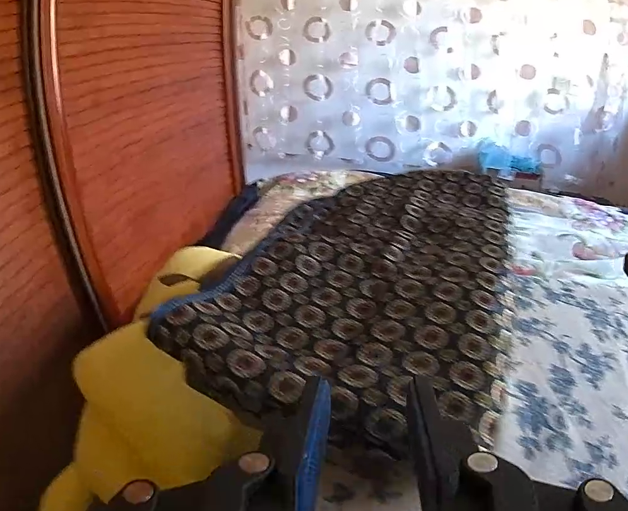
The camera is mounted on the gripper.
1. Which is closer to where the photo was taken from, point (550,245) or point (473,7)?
Point (550,245) sits closer.
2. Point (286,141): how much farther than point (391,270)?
Looks like 1.87 m.
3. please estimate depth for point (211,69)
Looks like 0.97 m.
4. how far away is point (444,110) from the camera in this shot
About 1.83 m from the camera.
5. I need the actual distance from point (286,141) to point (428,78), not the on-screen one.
They're about 0.84 m apart.
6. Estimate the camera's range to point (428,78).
Estimated at 1.77 m.
